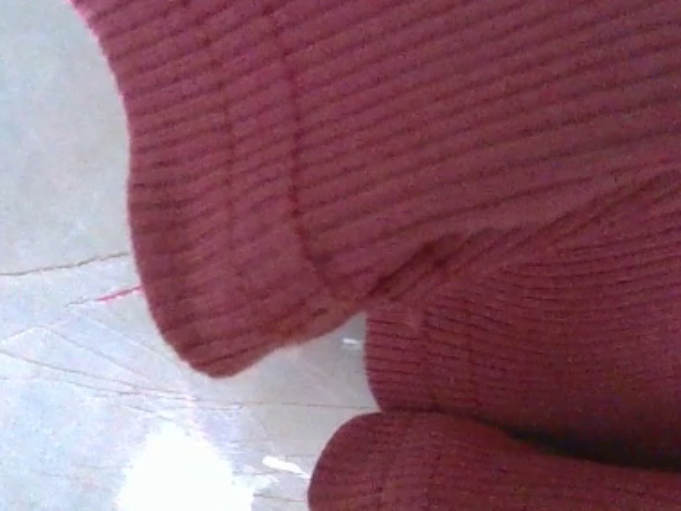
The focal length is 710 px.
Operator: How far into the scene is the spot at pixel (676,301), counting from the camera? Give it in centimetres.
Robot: 7.6
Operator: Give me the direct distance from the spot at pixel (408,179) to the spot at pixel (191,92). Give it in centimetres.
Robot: 2.2
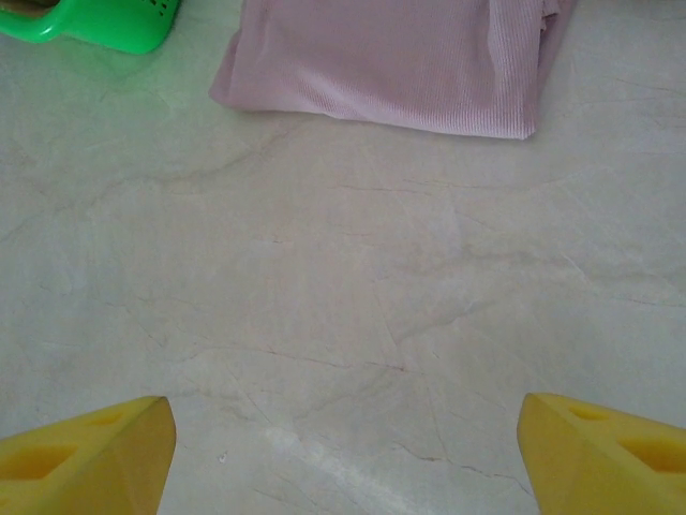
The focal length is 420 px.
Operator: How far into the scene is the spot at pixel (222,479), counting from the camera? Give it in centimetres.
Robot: 31.4
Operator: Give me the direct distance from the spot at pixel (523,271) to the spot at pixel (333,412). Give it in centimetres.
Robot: 14.9
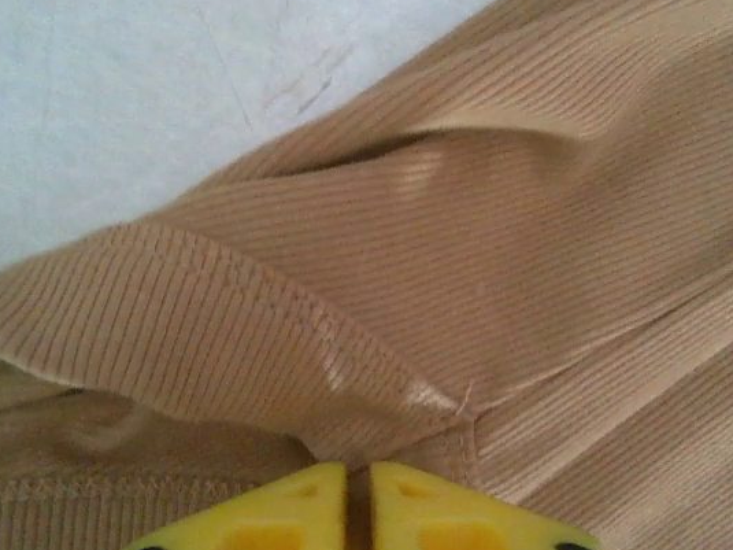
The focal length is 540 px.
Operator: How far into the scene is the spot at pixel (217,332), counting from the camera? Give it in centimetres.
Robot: 8.4
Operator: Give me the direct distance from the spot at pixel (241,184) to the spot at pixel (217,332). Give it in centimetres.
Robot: 2.4
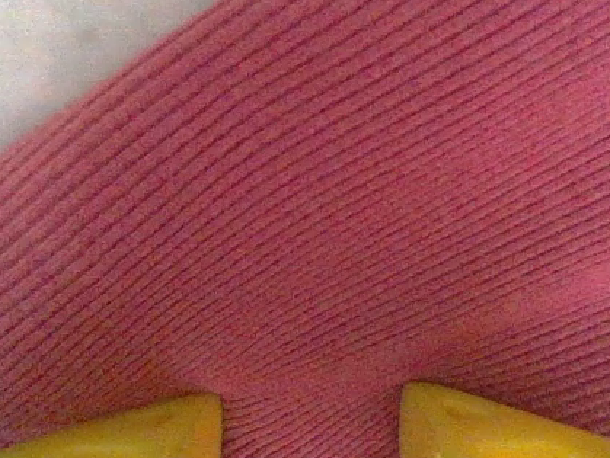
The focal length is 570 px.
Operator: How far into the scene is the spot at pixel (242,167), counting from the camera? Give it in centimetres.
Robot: 6.3
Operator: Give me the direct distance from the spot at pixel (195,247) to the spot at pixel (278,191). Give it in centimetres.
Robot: 1.3
